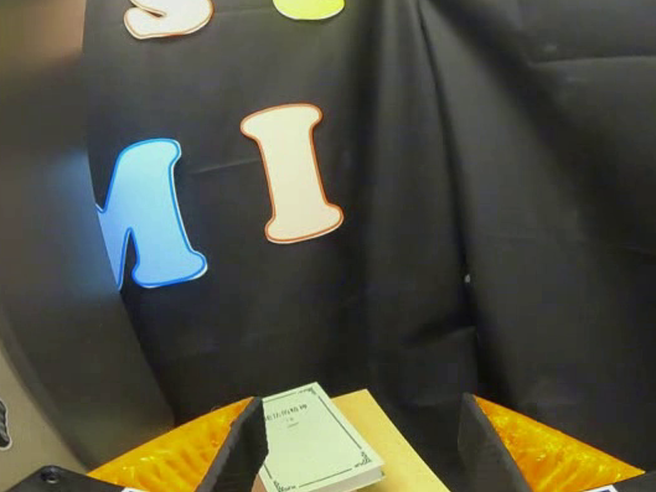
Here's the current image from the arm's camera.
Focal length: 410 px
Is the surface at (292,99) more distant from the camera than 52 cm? Yes.
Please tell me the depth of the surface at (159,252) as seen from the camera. About 71.9 cm from the camera.
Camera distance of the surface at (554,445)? Estimated at 9.5 cm.
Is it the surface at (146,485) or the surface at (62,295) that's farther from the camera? The surface at (62,295) is deeper.
